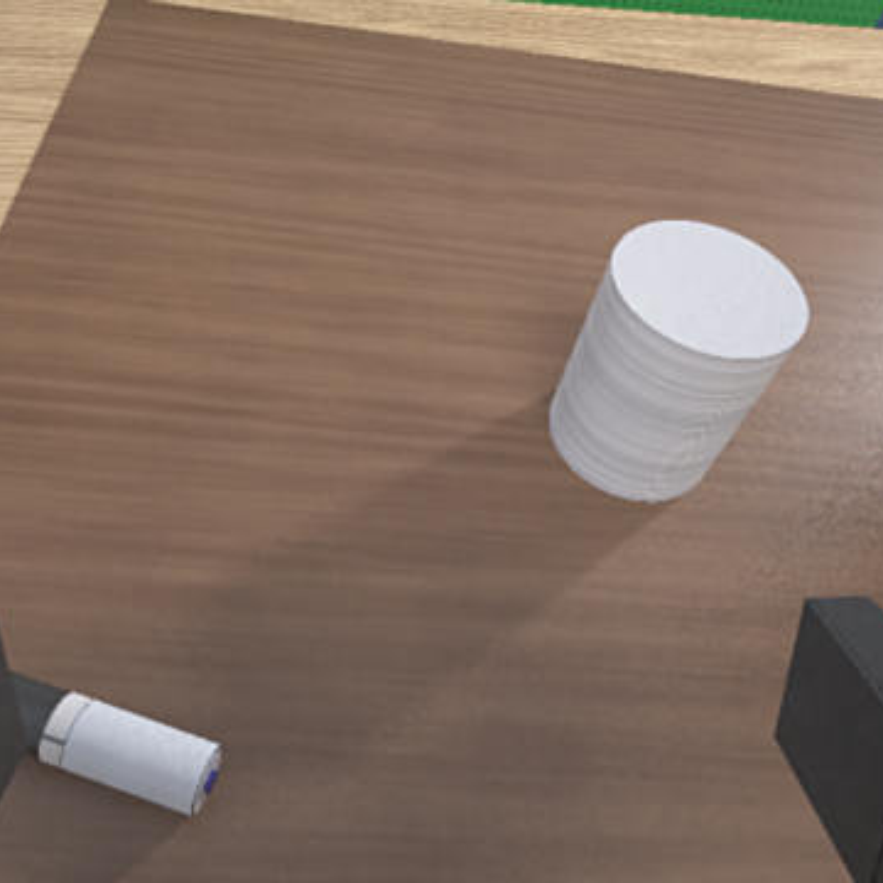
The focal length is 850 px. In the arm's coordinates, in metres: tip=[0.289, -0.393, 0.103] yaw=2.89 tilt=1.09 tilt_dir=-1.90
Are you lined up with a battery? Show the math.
Battery: pixel (116, 746)
Going straight down, the gripper lands at: (349, 838)
Error right in the picture ~ -0.048 m
Error up in the picture ~ 0.014 m
Picture right, in the arm's axes = (cos(yaw), sin(yaw)) = (cos(2.89), sin(2.89)) = (-0.969, 0.249)
Picture up, in the arm's axes = (-sin(yaw), cos(yaw)) = (-0.249, -0.969)
Move = error right * picture right + error up * picture up = -0.048 * (-0.969, 0.249) + 0.014 * (-0.249, -0.969) = (0.043, -0.026) m
Target = tip + move = (0.289, -0.393) + (0.043, -0.026) = (0.332, -0.419) m
Distance to move = sqrt(0.043**2 + (-0.026)**2) = 0.050 m
Lined up (within 0.02 m)? 0.050 >= 0.02, so no
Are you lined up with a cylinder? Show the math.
Cylinder: pixel (673, 356)
Going straight down, the gripper lands at: (349, 838)
Error right in the picture ~ 0.070 m
Error up in the picture ~ 0.094 m
Picture right, in the arm's axes = (cos(yaw), sin(yaw)) = (cos(2.89), sin(2.89)) = (-0.969, 0.249)
Picture up, in the arm's axes = (-sin(yaw), cos(yaw)) = (-0.249, -0.969)
Move = error right * picture right + error up * picture up = 0.070 * (-0.969, 0.249) + 0.094 * (-0.249, -0.969) = (-0.091, -0.074) m
Target = tip + move = (0.289, -0.393) + (-0.091, -0.074) = (0.198, -0.467) m
Distance to move = sqrt((-0.091)**2 + (-0.074)**2) = 0.117 m
Lined up (within 0.02 m)? 0.117 >= 0.02, so no
